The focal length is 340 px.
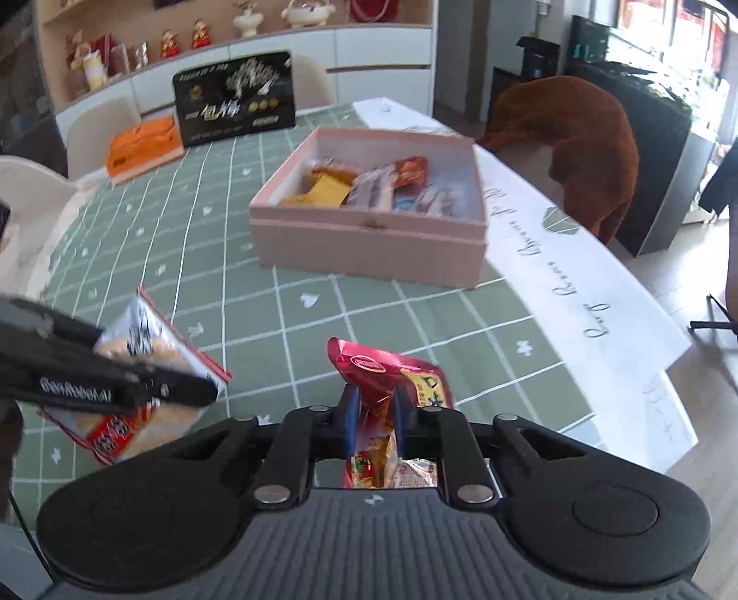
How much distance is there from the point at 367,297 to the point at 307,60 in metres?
0.899

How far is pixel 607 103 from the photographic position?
625 millimetres

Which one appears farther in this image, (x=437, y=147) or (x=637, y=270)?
(x=637, y=270)

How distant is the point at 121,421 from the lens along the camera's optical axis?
13.6 cm

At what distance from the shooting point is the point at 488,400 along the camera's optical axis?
223 millimetres

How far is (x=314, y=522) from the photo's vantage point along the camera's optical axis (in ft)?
0.160

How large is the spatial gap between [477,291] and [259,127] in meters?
0.532

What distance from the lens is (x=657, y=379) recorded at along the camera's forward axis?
0.702ft

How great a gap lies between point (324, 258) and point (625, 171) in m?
0.819

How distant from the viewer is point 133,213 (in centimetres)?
40.5

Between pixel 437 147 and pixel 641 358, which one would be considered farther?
pixel 437 147

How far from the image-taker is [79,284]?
0.307 metres

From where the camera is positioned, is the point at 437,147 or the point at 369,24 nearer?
the point at 437,147

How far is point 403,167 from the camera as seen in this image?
15.01 inches

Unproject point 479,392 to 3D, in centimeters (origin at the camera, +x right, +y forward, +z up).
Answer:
(7.4, 22.7, -5.6)

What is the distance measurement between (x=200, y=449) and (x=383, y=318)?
8.19 inches

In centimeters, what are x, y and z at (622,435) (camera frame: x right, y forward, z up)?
(18.7, 19.6, -9.3)
